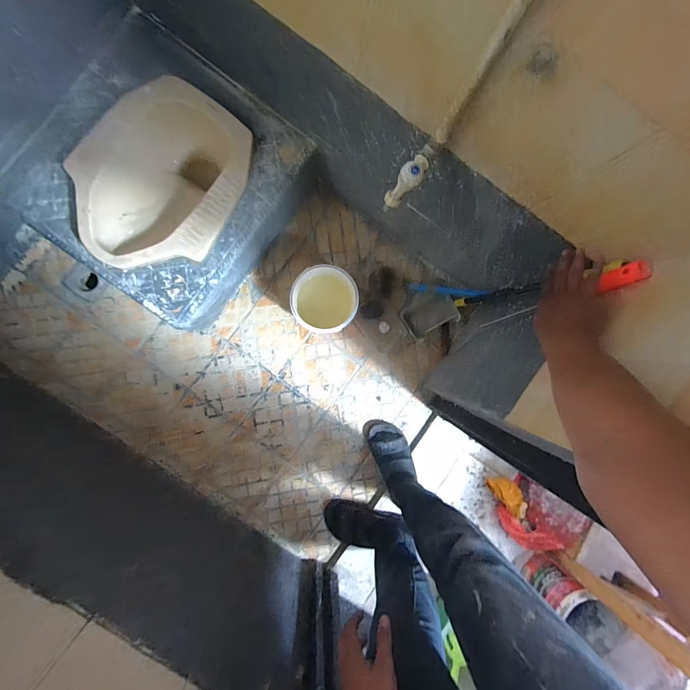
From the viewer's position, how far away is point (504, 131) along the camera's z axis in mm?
501

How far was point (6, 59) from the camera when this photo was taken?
0.639 metres

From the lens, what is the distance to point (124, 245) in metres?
0.809

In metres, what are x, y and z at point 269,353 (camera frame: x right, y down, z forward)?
(-0.242, 0.023, 1.050)

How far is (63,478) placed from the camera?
2.987 feet

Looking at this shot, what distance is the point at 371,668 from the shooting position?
19.56 inches

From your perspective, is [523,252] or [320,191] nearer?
[523,252]

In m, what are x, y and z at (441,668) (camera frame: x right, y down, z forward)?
(0.163, 0.545, 0.578)

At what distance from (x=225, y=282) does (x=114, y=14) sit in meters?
0.653

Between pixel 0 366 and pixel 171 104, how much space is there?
0.817m

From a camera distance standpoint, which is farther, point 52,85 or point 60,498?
point 60,498

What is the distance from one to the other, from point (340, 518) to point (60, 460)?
32.09 inches

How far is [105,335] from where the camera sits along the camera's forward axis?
3.224 ft

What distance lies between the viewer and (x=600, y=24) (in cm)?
32.4

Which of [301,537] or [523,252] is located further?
[301,537]

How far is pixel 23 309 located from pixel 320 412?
921 mm

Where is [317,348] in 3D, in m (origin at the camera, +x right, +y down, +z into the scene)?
(-0.090, 0.007, 1.066)

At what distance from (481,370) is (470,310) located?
13.73 inches

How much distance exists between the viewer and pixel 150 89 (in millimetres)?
750

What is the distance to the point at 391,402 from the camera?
108.6 cm

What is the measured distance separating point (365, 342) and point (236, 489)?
2.015ft
